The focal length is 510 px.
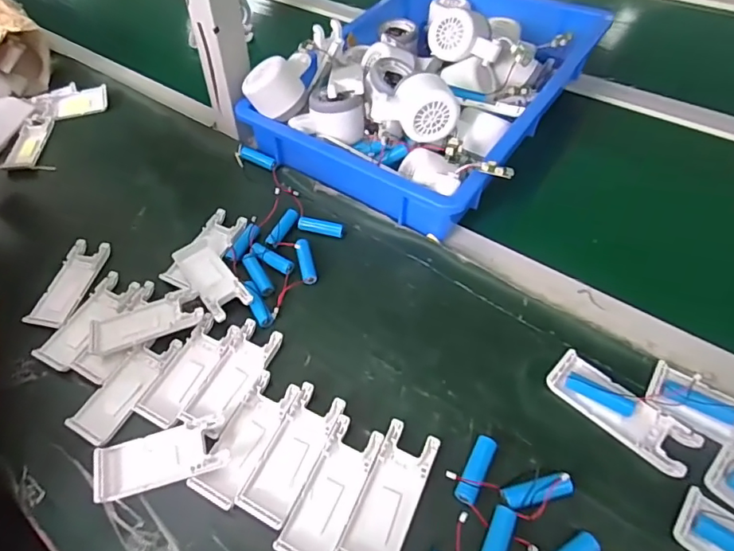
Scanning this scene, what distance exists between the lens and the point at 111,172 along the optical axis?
0.59 meters

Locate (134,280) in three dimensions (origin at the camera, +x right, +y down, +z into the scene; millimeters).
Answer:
(-235, 5, 490)

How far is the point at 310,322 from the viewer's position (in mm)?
479

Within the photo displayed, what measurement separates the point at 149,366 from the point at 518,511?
316 mm

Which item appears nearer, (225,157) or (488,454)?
(488,454)

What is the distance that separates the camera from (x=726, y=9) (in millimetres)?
850

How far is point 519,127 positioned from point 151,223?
0.41m

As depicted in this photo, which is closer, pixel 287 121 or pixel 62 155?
pixel 287 121

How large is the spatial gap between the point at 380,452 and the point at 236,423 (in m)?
0.12

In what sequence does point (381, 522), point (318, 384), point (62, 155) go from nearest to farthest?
point (381, 522) < point (318, 384) < point (62, 155)

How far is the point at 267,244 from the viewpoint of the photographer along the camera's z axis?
0.52 meters

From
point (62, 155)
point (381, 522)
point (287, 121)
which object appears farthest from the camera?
point (62, 155)

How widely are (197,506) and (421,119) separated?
391 millimetres

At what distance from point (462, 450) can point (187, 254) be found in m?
0.32

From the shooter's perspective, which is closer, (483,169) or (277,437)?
(277,437)

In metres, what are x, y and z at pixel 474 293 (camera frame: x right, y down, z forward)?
(0.099, 0.015, 0.502)

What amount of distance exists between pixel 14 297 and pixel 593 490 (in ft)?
1.75

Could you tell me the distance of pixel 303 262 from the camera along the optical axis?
51.1 cm

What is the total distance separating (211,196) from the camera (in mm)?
565

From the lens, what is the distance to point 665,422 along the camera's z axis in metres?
0.43

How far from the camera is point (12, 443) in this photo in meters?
0.40

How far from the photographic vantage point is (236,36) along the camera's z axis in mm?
519

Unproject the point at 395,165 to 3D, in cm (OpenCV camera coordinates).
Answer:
(2.8, -11.8, 53.9)
